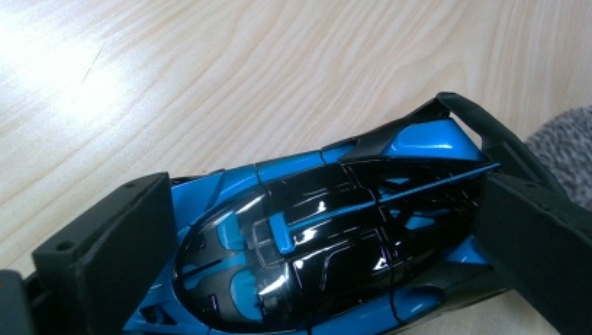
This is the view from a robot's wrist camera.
- How far back from the lens is point (518, 115)? Answer in mm. Digits only.
= 162
- From where this photo was taken, how far away is point (528, 47)? Answer in mm. Digits only.
= 194
- depth of point (180, 244)
Answer in mm. Digits only.
= 95
- Please tell me the depth of point (209, 16) as seen from the camera. Answer in mm. Digits only.
= 196
